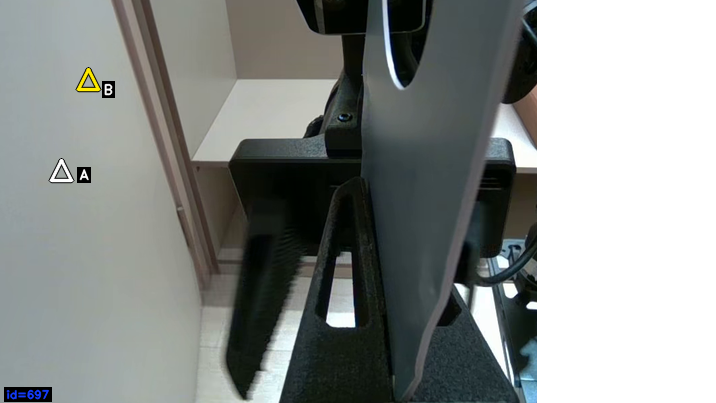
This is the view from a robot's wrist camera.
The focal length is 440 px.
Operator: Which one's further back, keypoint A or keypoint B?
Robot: keypoint B
